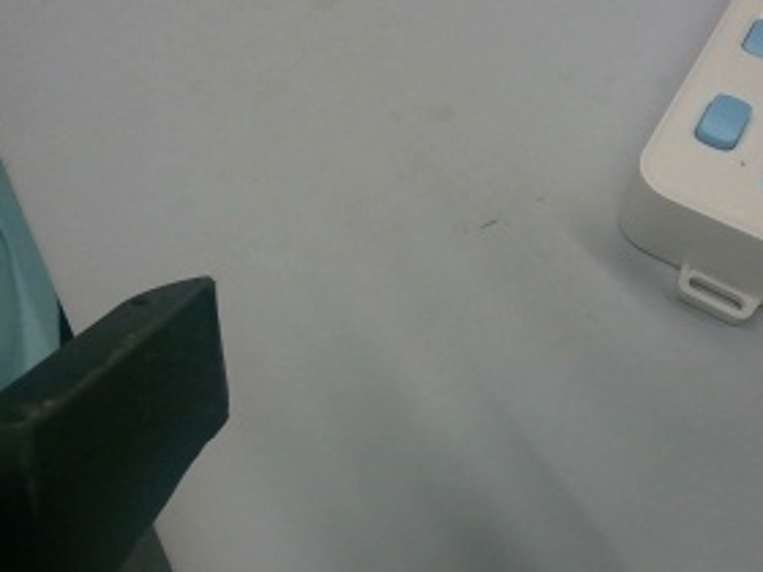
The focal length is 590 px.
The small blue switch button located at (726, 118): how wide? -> 0.012 m
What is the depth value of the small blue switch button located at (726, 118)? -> 0.164 m
